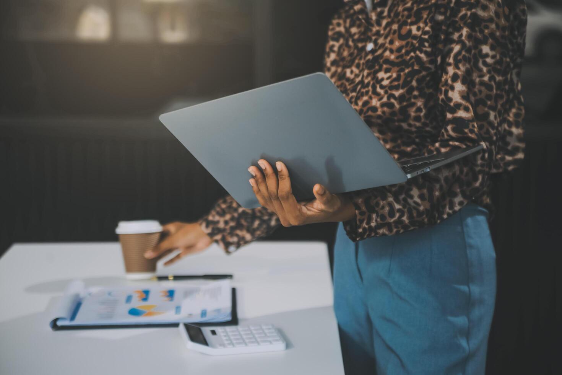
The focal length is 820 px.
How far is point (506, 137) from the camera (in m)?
1.244
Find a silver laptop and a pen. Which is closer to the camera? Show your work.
Silver laptop: pixel (292, 141), depth: about 108.8 cm
Pen: pixel (192, 277), depth: about 147.2 cm
Depths: 108.8 < 147.2
Closer: silver laptop
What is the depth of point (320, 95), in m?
1.009
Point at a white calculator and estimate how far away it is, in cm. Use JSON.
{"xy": [232, 339], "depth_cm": 112.8}
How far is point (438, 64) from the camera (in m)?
1.184
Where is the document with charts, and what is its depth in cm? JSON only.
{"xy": [145, 304], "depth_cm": 129.1}
